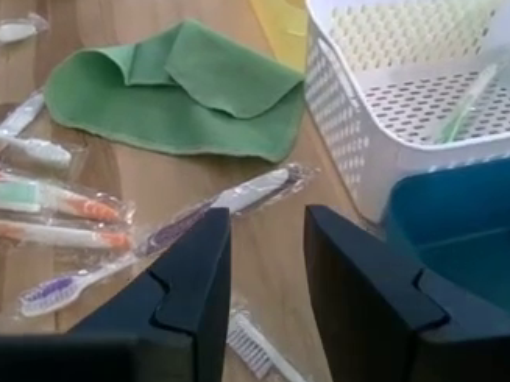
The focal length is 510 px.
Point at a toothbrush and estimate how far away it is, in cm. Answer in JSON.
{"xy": [55, 293], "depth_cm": 26.5}
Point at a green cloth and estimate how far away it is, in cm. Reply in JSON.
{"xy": [180, 92], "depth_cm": 37.4}
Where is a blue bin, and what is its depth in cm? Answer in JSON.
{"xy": [509, 223], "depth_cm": 30.4}
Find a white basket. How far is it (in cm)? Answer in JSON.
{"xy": [409, 30], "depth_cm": 36.6}
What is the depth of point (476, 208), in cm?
28.5
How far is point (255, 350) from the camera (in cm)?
25.3
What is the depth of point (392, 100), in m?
0.38
